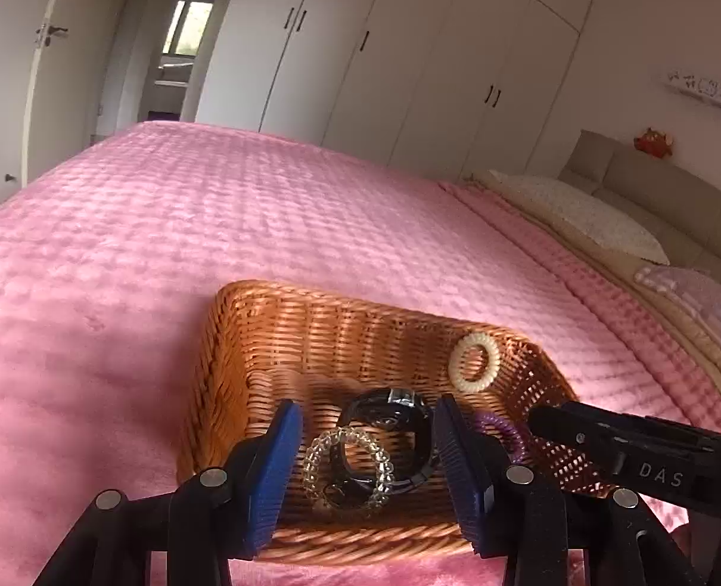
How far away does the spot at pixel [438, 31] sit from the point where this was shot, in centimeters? That's 164.9 centimeters.
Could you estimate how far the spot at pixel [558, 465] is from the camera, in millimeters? Close to 243 millimeters.
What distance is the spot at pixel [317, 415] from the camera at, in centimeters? 24.0 centimeters from the camera.
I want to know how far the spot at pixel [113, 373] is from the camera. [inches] I'd estimate 8.1 inches.
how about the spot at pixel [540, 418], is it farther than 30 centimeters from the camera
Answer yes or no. No
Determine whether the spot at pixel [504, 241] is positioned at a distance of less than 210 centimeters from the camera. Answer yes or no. Yes
